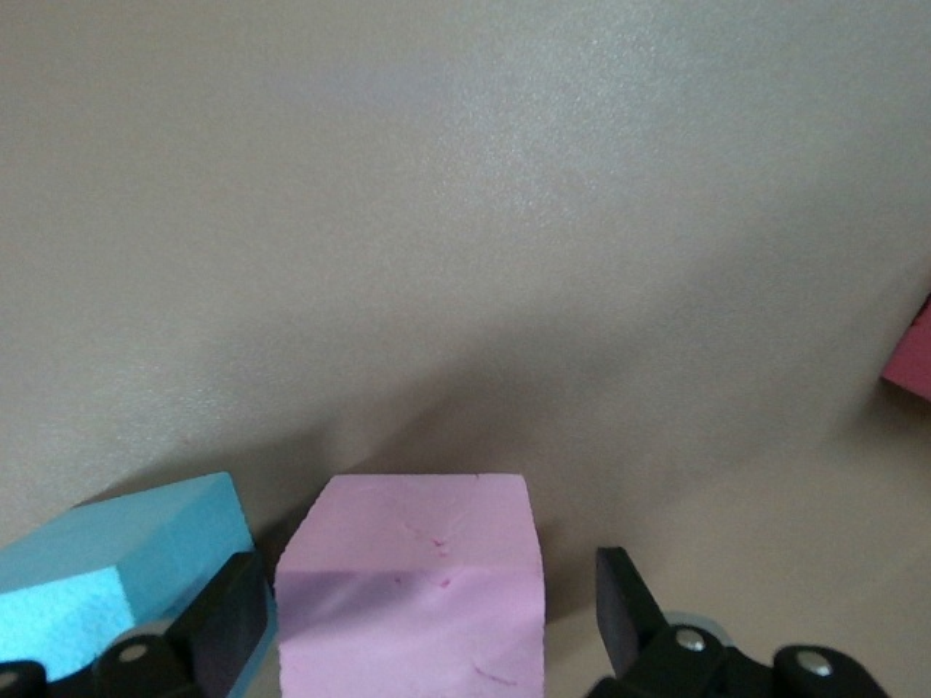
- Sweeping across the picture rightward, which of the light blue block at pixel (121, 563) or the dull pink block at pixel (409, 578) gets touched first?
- the light blue block
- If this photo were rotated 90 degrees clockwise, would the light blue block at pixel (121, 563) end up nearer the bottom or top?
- top
